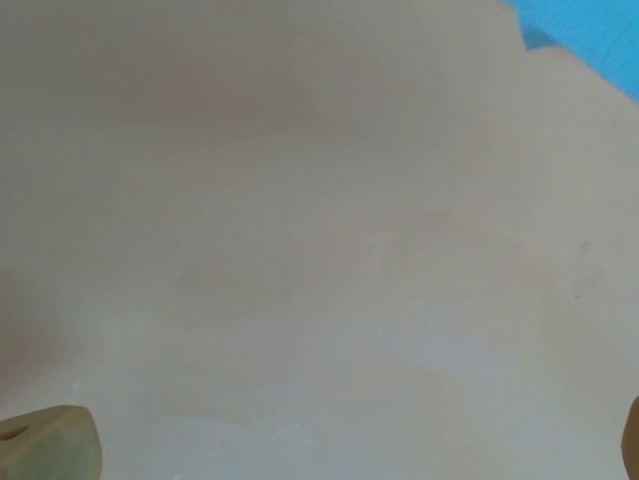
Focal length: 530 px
Q1. Depth to the surface at <493, 391>, please.
A) 37 cm
B) 18 cm
A1. B

Q2. If I'm looking through this camera, how far away is the surface at <572, 62>?
A) 37 cm
B) 18 cm
A2. B

Q3. please estimate depth for the surface at <112, 405>
A) 27 cm
B) 12 cm
C) 18 cm
A3. B

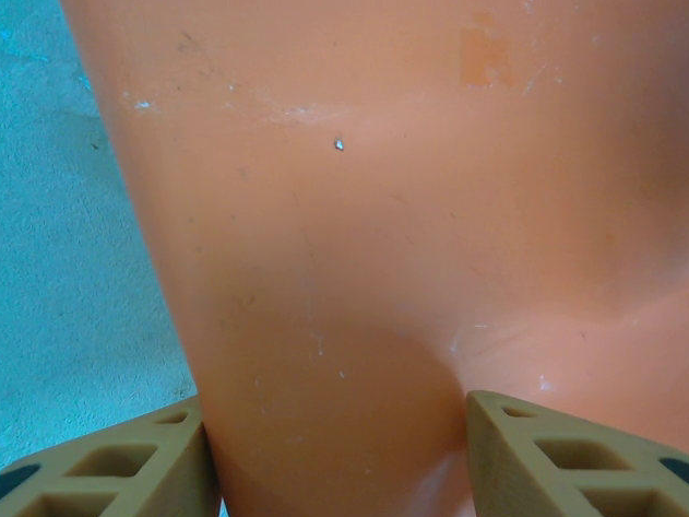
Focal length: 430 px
Q4. Depth to the surface at <563, 201>, please.
A) 10 cm
B) 6 cm
A4. A

Q5. If I'm looking through this camera, how far away is the surface at <237, 107>?
A) 7 cm
B) 12 cm
A5. A

Q6. please estimate depth for the surface at <375, 407>
A) 8 cm
B) 5 cm
A6. A

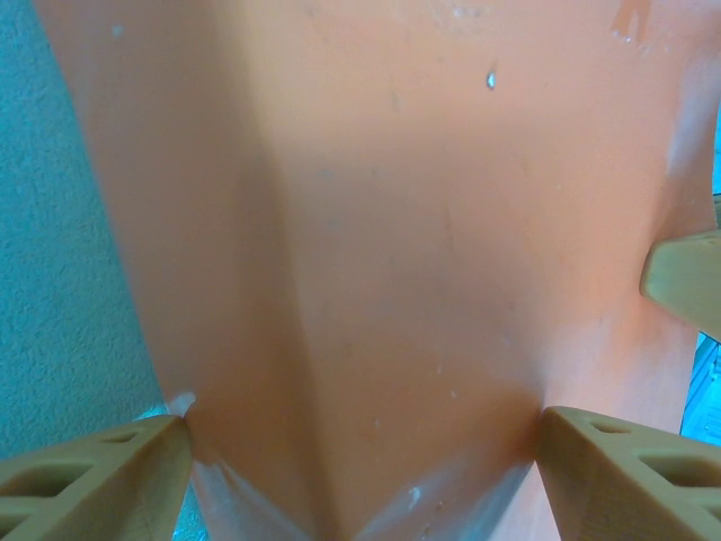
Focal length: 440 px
Q7. Depth to the surface at <381, 347>, please.
A) 14 cm
B) 7 cm
A7. B

Q8. If I'm looking through this camera, how far away is the surface at <365, 40>?
A) 2 cm
B) 6 cm
C) 3 cm
D) 1 cm
A8. B

Q9. please estimate depth for the surface at <348, 254>
A) 7 cm
B) 18 cm
C) 11 cm
D) 4 cm
A9. A

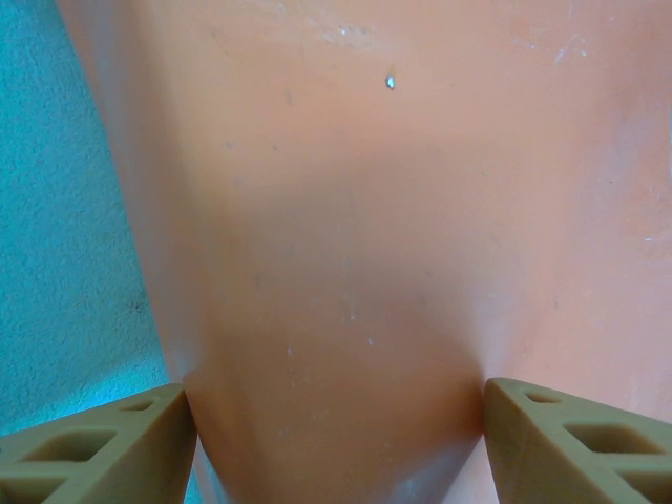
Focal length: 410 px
Q10. Depth to the surface at <416, 184>, please.
A) 4 cm
B) 9 cm
A10. B

Q11. If I'm looking through this camera, how far away is the surface at <369, 355>?
A) 4 cm
B) 17 cm
C) 8 cm
D) 36 cm
A11. C

Q12. please estimate depth for the surface at <507, 452>
A) 15 cm
B) 26 cm
C) 8 cm
A12. C

